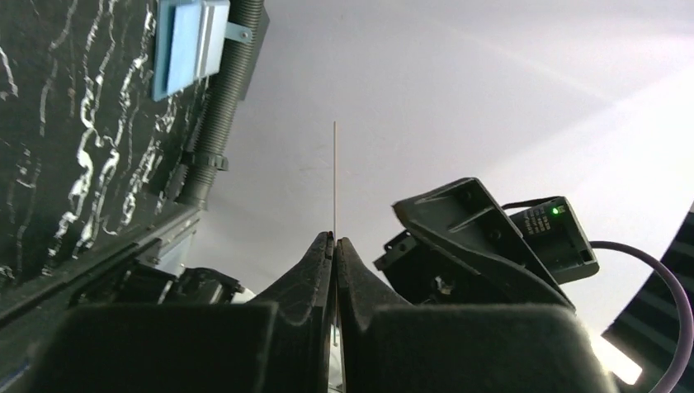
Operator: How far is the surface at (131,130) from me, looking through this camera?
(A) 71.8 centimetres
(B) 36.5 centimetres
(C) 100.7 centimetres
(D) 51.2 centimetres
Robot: (B)
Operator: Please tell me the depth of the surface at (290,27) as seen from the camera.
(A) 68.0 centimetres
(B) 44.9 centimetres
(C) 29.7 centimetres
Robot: (A)
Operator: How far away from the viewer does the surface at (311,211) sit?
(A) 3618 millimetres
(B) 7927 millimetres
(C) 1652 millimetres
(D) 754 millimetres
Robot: (D)
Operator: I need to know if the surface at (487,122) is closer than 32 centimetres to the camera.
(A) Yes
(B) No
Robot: (B)
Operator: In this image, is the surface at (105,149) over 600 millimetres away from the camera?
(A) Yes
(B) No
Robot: (B)
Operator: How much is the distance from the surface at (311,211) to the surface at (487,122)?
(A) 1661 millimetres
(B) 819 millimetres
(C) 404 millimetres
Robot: (C)
